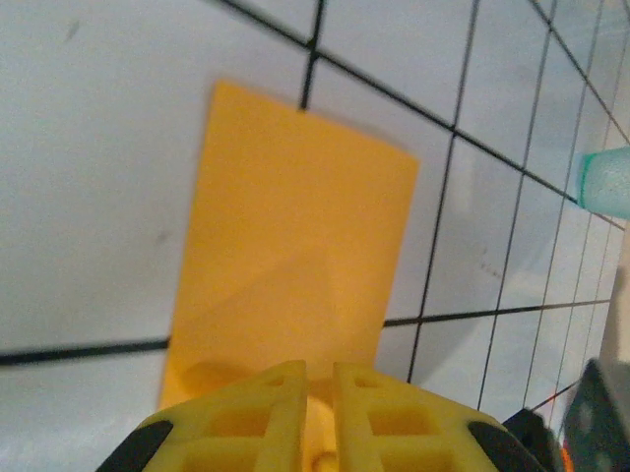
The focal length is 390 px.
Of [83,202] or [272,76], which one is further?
[272,76]

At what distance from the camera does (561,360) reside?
16.14 inches

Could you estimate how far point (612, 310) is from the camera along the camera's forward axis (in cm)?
57.8

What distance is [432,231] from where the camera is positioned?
20.0 cm

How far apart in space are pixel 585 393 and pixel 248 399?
129 mm

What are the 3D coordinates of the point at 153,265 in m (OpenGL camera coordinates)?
(-0.044, -0.008, -0.107)

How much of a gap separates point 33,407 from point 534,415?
191 millimetres

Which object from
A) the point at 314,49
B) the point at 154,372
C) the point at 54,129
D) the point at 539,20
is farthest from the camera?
the point at 539,20

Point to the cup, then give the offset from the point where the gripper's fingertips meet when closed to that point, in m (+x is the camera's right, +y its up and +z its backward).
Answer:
(605, 181), offset (0.254, 0.084, -0.242)

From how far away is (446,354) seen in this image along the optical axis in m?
0.231

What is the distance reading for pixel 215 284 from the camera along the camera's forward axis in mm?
121

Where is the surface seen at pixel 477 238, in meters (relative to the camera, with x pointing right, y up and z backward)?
(0.100, 0.000, -0.236)

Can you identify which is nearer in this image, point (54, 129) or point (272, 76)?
point (54, 129)

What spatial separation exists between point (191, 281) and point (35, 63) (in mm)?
65

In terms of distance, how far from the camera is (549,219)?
1.047ft

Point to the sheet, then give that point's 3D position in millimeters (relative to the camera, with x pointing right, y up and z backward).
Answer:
(296, 247), at (-6, -3, -140)

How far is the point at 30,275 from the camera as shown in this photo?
0.088 metres

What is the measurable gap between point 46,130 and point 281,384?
0.076 meters

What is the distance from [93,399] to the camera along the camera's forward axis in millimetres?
101
